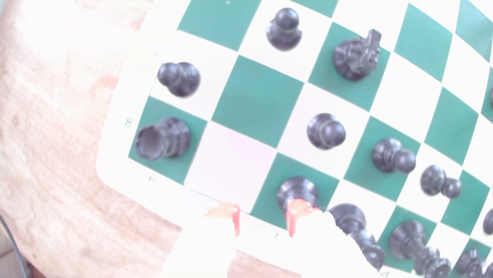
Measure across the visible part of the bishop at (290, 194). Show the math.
Actual size: about 2.0 cm
Endpoints: (276, 197), (316, 189)
Apparent size = sqrt((316 - 276)^2 + (197 - 189)^2) = 41 px
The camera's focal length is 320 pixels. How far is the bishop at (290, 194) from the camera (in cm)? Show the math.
Distance from the camera = focal length * actual size / apparent size = 320 * 2.0 / 41 = 15.6 cm
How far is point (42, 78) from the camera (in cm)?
16.2
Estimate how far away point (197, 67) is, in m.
0.157
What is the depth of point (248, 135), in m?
0.161
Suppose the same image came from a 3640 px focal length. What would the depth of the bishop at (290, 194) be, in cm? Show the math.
Distance from the camera = focal length * actual size / apparent size = 3640 * 2.0 / 41 = 177.6 cm
